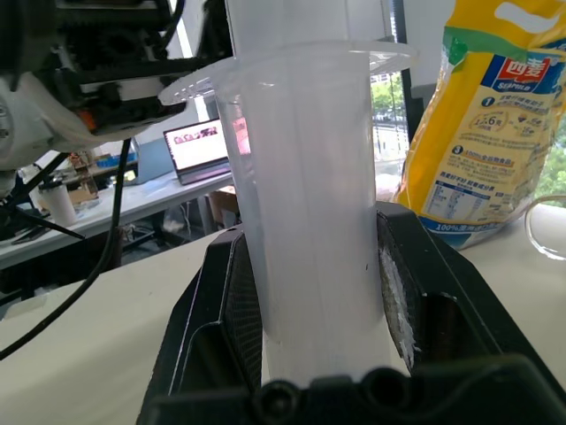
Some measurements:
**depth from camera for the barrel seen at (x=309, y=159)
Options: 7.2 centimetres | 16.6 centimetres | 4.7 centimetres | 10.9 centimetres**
7.2 centimetres

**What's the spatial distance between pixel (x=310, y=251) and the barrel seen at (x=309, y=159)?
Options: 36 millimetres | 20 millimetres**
20 millimetres

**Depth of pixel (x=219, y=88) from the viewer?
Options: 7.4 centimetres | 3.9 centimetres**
7.4 centimetres

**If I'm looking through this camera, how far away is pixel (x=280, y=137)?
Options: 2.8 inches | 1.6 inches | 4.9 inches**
2.8 inches

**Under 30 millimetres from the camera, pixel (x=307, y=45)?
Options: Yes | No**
No

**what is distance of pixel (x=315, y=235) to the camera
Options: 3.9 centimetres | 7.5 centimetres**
7.5 centimetres

